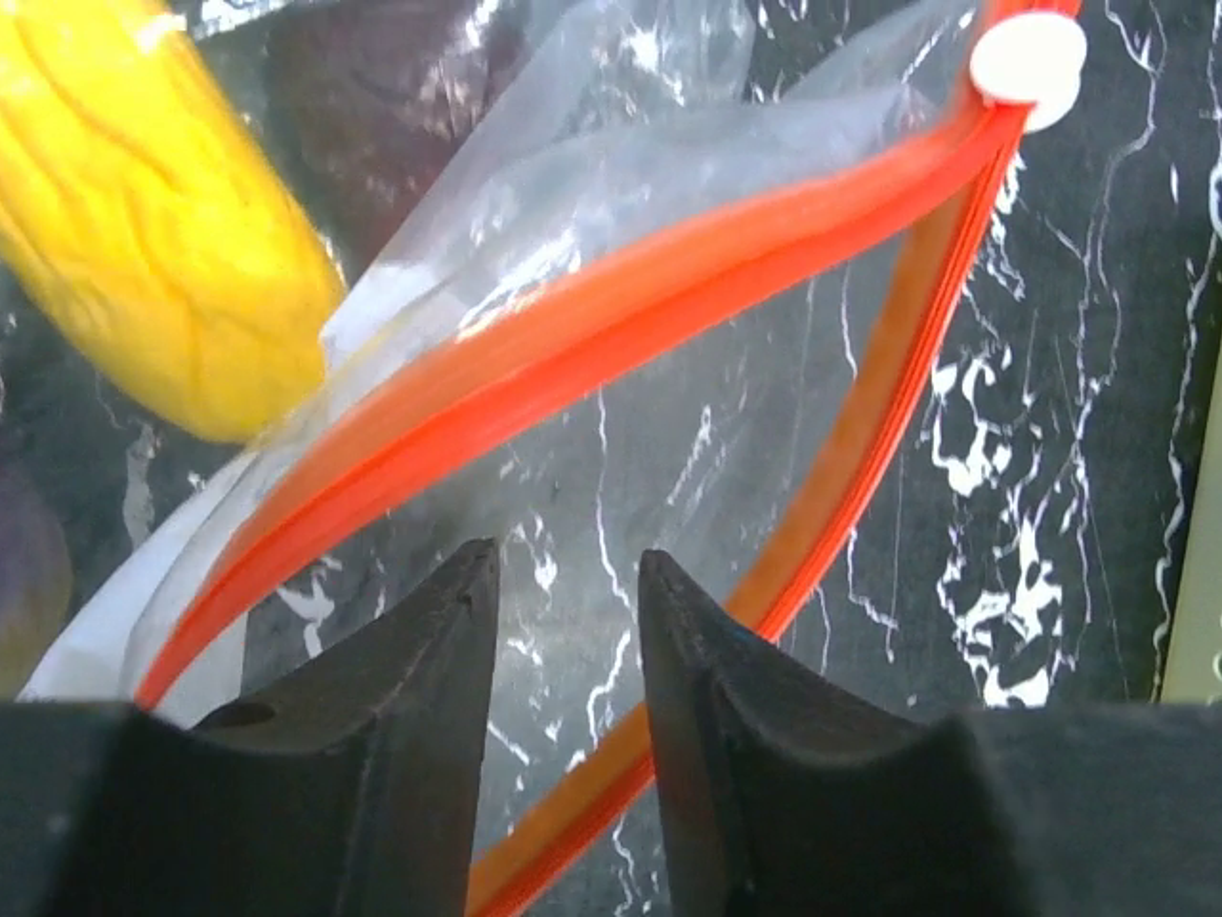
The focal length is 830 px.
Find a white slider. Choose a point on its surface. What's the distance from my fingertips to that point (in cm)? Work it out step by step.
Where the fingertips would meet: at (563, 565), depth ~ 14.9 cm
White slider: at (1028, 58), depth ~ 11.8 cm
Ahead = object depth - fingertip depth = 11.8 - 14.9 = -3.1 cm
Right of the fingertips ~ 6.8 cm
Down from the fingertips ~ -7.7 cm
Straight-line distance = sqrt(ahead**2 + right**2 + down**2) = sqrt((-3.1)**2 + 6.8**2 + (-7.7)**2) = 10.7 cm
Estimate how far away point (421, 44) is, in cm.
18.4
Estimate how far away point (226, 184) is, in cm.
13.3
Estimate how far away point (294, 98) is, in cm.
17.7
